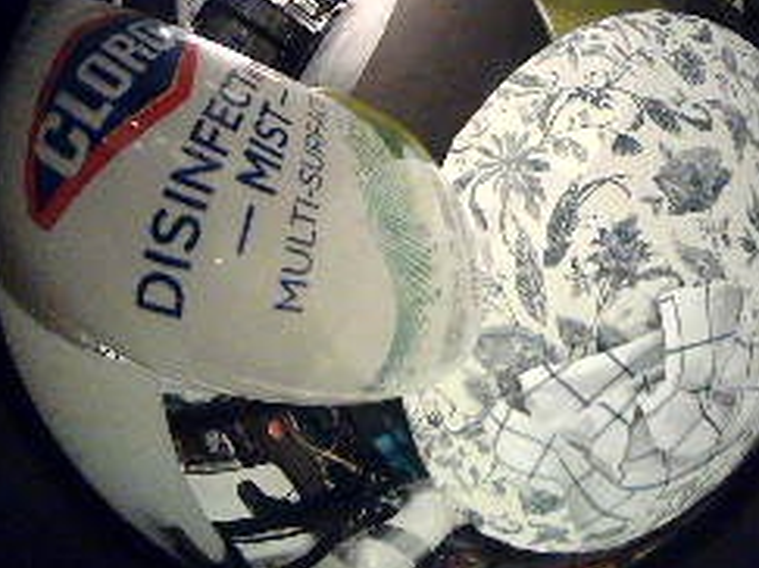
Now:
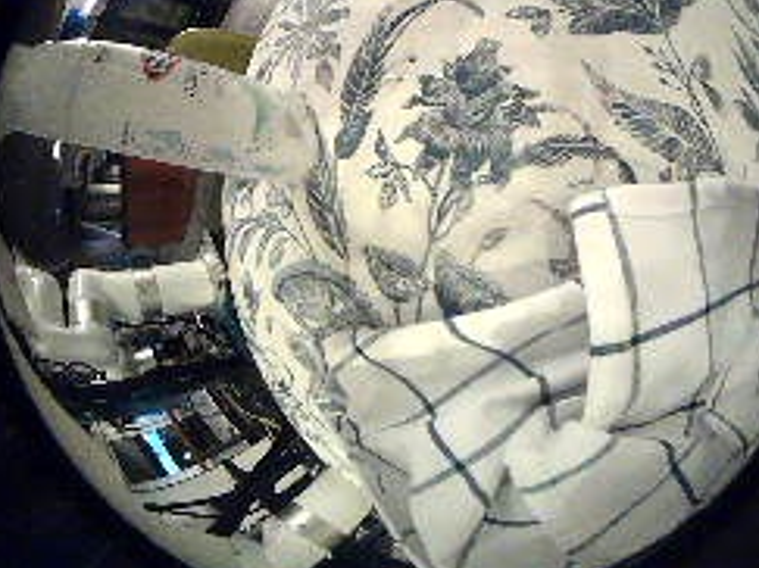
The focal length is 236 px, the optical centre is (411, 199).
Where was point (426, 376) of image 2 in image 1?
[590, 384]
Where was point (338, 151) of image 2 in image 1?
[546, 261]
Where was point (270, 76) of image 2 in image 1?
[473, 189]
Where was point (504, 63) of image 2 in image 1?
[638, 228]
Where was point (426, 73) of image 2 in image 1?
[601, 226]
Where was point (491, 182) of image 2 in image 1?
[628, 287]
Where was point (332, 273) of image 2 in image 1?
[529, 332]
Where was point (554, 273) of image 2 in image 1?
[649, 328]
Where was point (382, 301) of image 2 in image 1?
[563, 347]
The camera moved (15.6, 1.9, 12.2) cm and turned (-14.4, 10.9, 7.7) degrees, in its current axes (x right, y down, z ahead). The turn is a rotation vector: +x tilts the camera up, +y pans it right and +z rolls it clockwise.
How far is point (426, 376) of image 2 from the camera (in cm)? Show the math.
In image 1: (590, 384)
Lens distortion: too large to triangulate
Estimated depth ~ 10.7 cm
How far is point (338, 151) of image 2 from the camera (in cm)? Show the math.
In image 1: (546, 261)
Lens distortion: too large to triangulate
Estimated depth ~ 15.3 cm
